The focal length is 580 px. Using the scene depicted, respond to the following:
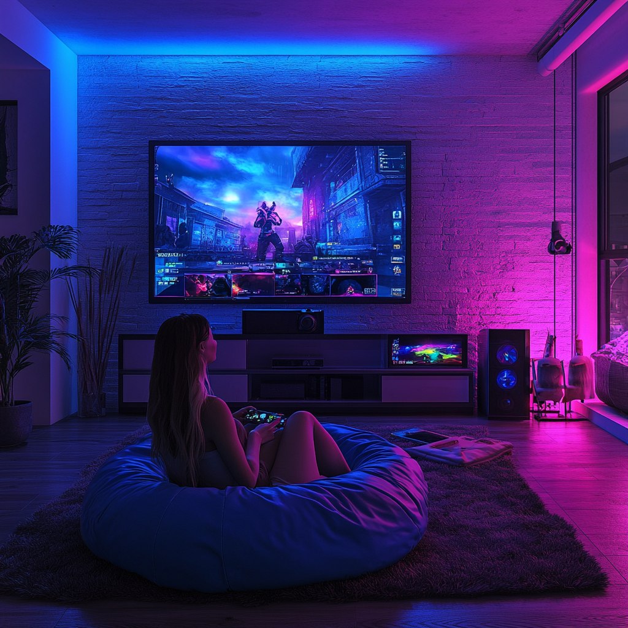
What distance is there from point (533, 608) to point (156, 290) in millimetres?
3944

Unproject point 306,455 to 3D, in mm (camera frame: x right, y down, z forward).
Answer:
(-26, 530, 2176)

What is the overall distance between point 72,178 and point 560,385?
14.2ft

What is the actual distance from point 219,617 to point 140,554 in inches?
12.4

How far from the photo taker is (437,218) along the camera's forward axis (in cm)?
509

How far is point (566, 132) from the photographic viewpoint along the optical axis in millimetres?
5043

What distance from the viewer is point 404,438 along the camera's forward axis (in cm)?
376

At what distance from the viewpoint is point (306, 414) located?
7.25 ft

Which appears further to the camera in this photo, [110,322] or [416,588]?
[110,322]

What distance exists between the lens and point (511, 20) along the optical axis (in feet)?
14.3

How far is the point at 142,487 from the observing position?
6.54 feet

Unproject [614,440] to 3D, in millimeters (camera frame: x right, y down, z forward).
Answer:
(2000, 842, 3875)

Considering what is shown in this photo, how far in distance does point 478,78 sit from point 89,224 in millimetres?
3593

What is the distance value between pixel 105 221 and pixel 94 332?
968 millimetres

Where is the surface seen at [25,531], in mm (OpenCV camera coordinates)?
(-1122, 845, 2266)

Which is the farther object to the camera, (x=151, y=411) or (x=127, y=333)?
(x=127, y=333)

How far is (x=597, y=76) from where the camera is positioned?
466cm

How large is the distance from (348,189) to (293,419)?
318 centimetres

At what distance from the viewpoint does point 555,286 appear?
5070mm

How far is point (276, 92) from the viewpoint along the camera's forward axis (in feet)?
16.5

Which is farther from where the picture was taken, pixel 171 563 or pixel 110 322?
pixel 110 322
